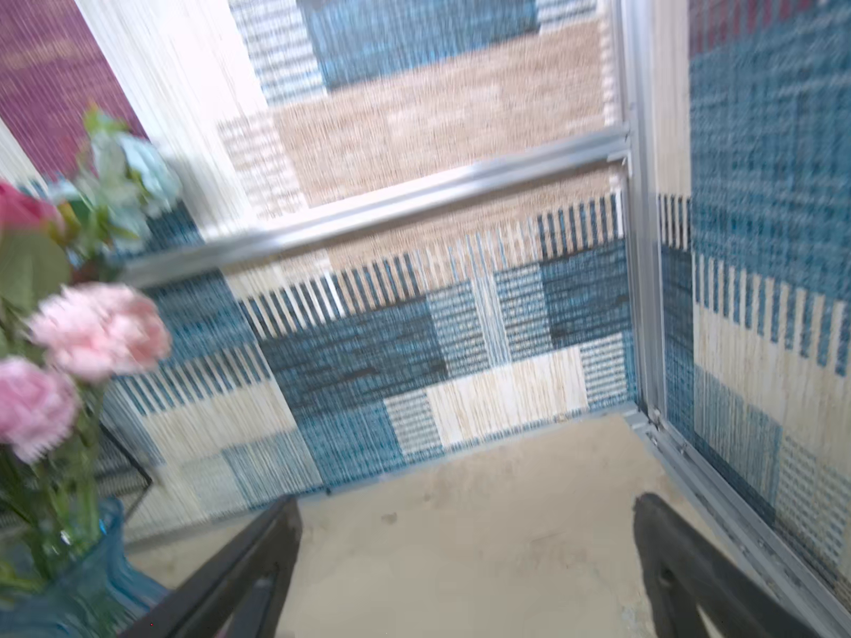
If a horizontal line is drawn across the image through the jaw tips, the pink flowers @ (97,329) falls above it.
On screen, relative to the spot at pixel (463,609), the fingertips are higher.
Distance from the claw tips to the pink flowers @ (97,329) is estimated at 31.1 cm.
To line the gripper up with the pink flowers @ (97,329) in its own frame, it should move 26.5 cm to the left and 3.4 cm down.
